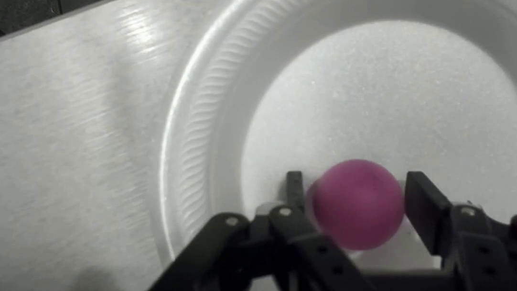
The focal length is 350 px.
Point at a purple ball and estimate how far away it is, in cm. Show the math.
Position in the image: (358, 204)
Opposite edges: (324, 173), (393, 235)
Apparent size = sqrt((393 - 324)^2 + (235 - 173)^2) = 93 px
True size: about 3.9 cm
Depth = focal length * true size / apparent size = 350 * 3.9 / 93 = 14.7 cm
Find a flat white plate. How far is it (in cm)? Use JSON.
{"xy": [411, 88], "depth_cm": 17.0}
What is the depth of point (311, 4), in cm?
15.2
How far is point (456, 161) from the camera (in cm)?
17.6
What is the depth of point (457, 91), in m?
0.173
